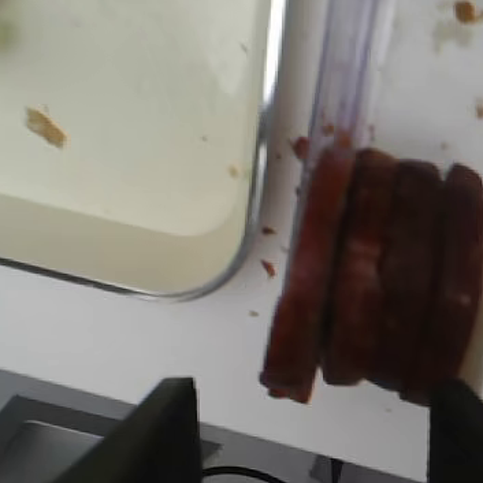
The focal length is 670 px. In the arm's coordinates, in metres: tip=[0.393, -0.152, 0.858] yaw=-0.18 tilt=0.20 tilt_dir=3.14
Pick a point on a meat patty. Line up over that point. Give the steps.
Meat patty: at (356, 292)
Spot straight below the gripper: (343, 335)
Error right in the image ≈ 0.002 m
Error up in the image ≈ 0.011 m
Image right, in the arm's axes = (cos(yaw), sin(yaw)) = (cos(-0.18), sin(-0.18)) = (0.984, -0.179)
Image up, in the arm's axes = (-sin(yaw), cos(yaw)) = (0.179, 0.984)
Move = error right * image right + error up * image up = 0.002 * (0.984, -0.179) + 0.011 * (0.179, 0.984) = (0.004, 0.010) m
Target = tip + move = (0.393, -0.152) + (0.004, 0.010) = (0.397, -0.142) m
Length of the move = sqrt(0.004^2 + 0.010^2) = 0.011 m
Lined up before moving (within 0.02 m)? 0.011 < 0.02, so yes
